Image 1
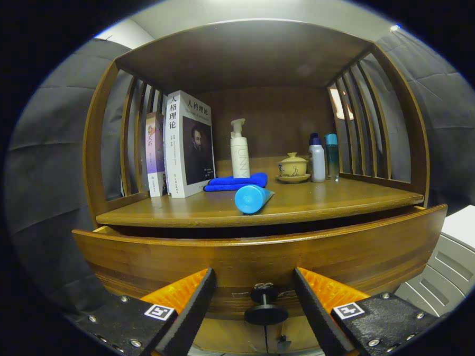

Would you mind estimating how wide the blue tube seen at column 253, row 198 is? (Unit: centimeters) 3.3
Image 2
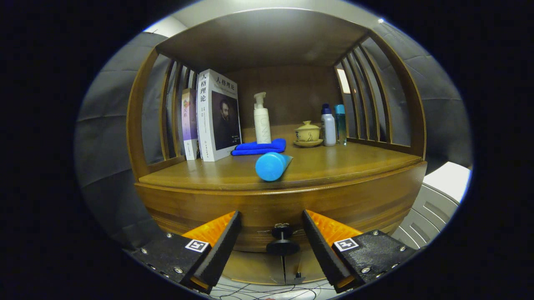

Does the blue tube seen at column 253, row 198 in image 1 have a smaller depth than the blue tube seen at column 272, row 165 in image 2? nope
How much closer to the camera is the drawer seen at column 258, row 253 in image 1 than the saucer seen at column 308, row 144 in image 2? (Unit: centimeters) 22.9
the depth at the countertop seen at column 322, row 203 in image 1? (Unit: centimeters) 20.8
